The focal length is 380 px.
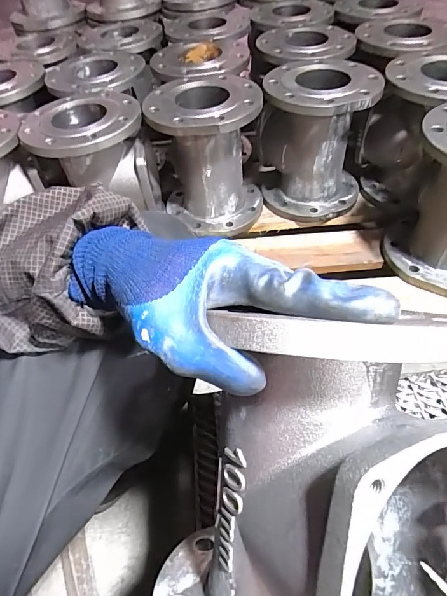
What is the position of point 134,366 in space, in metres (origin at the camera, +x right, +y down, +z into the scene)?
(-0.073, 0.056, 0.313)

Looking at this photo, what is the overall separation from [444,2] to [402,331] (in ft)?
6.361

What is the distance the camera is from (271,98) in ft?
2.163

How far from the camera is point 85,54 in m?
0.883

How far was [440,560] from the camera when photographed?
0.268 m

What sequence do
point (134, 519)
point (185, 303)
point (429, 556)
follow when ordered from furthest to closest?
point (134, 519)
point (429, 556)
point (185, 303)

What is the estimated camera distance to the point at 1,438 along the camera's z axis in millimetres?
286

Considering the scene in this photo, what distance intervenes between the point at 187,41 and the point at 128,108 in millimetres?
314

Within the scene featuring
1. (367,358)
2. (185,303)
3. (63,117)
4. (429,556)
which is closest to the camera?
(367,358)

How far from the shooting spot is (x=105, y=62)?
829mm

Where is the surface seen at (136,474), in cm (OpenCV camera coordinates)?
(-14.4, 29.2, 63.1)

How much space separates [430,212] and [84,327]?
0.605 m

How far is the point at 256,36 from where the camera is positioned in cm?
86.0

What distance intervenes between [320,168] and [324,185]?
43mm

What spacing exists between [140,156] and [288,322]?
603mm

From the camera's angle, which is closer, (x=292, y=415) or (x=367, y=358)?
(x=367, y=358)

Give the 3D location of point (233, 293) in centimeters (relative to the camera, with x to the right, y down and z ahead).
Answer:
(0.5, -0.2, 21.1)

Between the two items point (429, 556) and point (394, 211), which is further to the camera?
point (394, 211)

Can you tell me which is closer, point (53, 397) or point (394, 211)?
point (53, 397)

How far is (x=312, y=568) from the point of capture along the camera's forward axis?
193 mm

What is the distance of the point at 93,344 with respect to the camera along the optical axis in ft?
0.973

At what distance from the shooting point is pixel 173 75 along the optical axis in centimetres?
75.4

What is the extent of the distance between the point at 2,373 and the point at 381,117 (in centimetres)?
77.1
